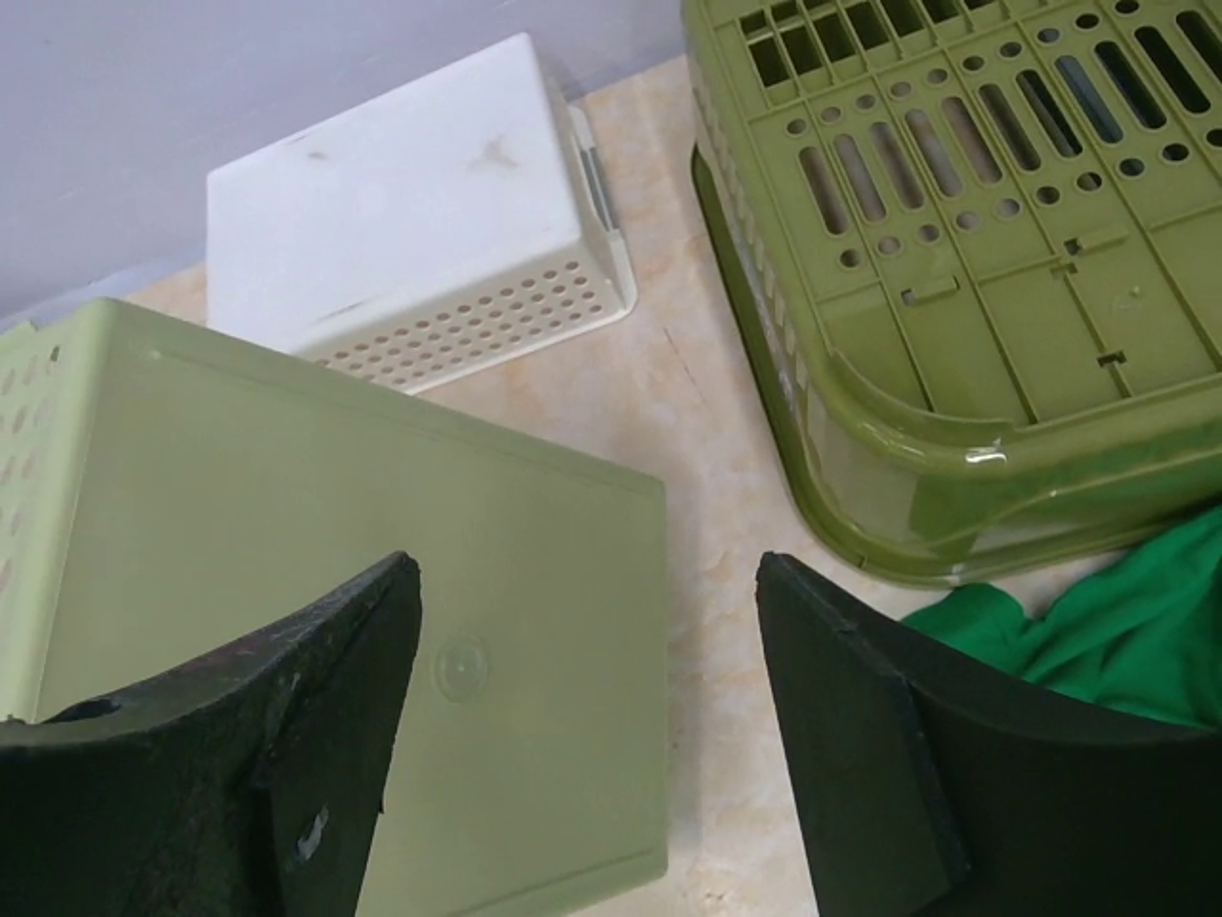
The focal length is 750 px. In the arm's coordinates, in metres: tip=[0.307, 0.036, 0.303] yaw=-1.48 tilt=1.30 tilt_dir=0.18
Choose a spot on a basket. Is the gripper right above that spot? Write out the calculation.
Basket: at (961, 199)
Going straight down, the gripper lands at: (754, 711)
Gap right in the picture ≈ 0.116 m
Gap up in the picture ≈ 0.184 m
Picture right, in the arm's axes = (cos(yaw), sin(yaw)) = (cos(-1.48), sin(-1.48)) = (0.091, -0.996)
Picture up, in the arm's axes = (-sin(yaw), cos(yaw)) = (0.996, 0.091)
Move = gap right · picture right + gap up · picture up = 0.116 · (0.091, -0.996) + 0.184 · (0.996, 0.091) = (0.194, -0.099) m
New position = tip + move = (0.307, 0.036) + (0.194, -0.099) = (0.501, -0.063) m
Distance to move = √(0.194² + (-0.099)²) = 0.218 m
Lined up (within 0.02 m)? 0.218 ≥ 0.02, so no
